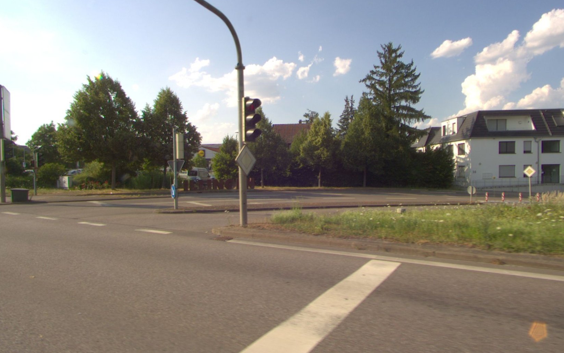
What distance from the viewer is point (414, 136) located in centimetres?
3878

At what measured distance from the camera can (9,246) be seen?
7442 millimetres

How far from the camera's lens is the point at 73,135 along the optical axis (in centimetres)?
2770

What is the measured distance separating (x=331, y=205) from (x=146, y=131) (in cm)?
1868

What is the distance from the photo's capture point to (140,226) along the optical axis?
10287mm

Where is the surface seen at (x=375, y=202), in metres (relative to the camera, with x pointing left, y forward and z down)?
(-6.55, 23.64, 1.75)

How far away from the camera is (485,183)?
43146 mm

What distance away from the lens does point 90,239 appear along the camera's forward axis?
812 cm

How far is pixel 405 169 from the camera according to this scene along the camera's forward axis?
41.5m

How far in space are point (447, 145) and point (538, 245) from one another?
48868 mm

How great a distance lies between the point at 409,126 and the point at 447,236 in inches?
1553

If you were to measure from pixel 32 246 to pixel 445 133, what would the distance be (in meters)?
54.9

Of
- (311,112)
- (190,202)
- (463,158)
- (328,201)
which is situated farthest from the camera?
(311,112)

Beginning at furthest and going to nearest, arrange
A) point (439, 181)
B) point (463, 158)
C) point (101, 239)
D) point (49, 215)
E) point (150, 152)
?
point (463, 158) → point (439, 181) → point (150, 152) → point (49, 215) → point (101, 239)

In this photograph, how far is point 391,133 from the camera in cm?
4167

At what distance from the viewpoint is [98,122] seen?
101 feet

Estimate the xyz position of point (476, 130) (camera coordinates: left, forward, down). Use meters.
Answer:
(-24.92, 43.32, -5.63)

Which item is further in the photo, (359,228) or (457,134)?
(457,134)

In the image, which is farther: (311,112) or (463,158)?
(311,112)

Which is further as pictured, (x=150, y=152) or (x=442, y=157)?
(x=442, y=157)

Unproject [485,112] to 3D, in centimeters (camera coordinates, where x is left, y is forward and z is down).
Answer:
(-2666, 4446, -804)

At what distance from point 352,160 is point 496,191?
1939cm

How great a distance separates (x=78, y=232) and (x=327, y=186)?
3377 centimetres
